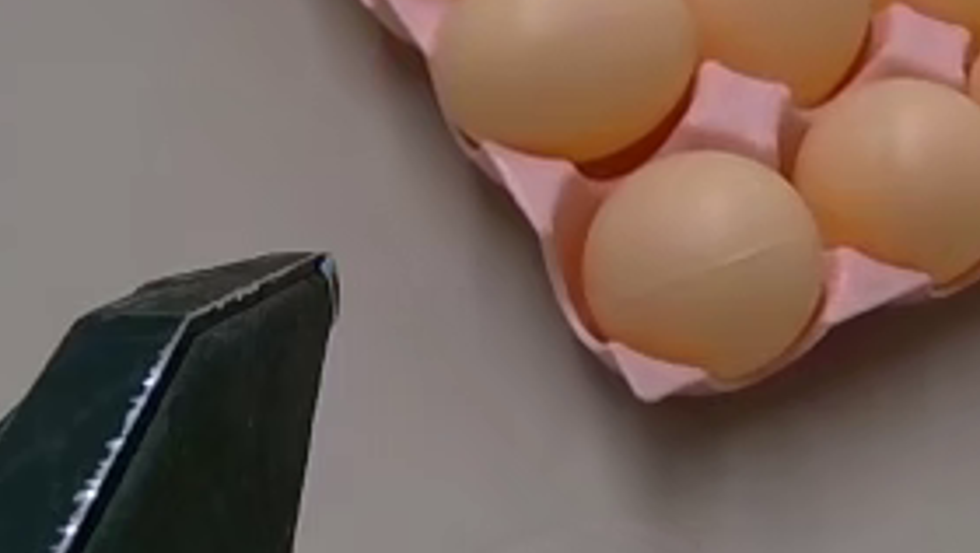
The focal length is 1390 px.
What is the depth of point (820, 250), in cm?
22.8
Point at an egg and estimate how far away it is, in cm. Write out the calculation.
Position in the image: (701, 257)
Opposite edges: (592, 222), (821, 298)
Apparent size = √((821 − 592)² + (298 − 222)²) = 241 px
True size ≈ 4.0 cm
Distance = focal length × true size ÷ apparent size = 1390 × 4.0 ÷ 241 = 23.1 cm
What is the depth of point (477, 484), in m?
0.23
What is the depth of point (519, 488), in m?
0.23
